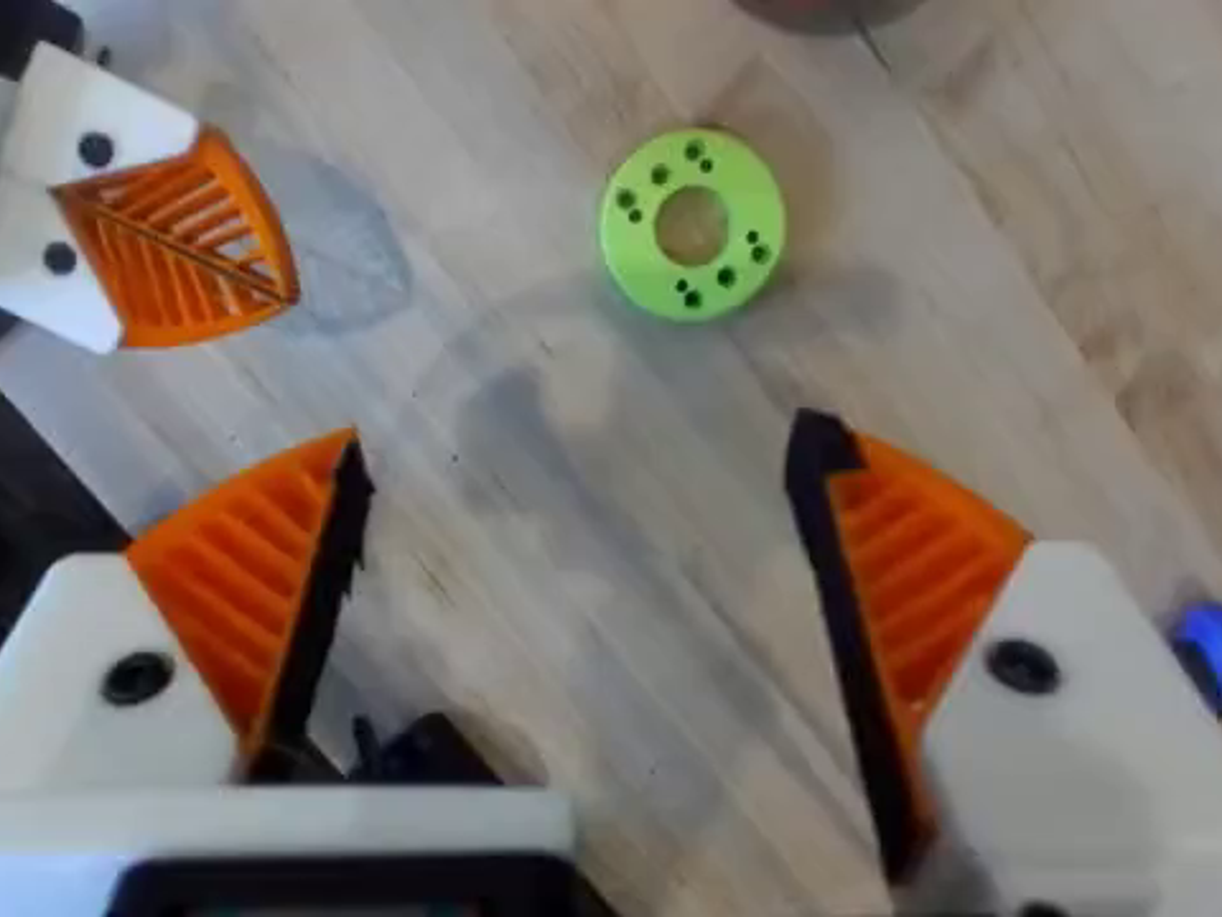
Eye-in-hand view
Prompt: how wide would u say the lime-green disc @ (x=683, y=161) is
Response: Close to 9 cm.

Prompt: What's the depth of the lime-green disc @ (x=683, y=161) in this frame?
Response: I'd estimate 45 cm.

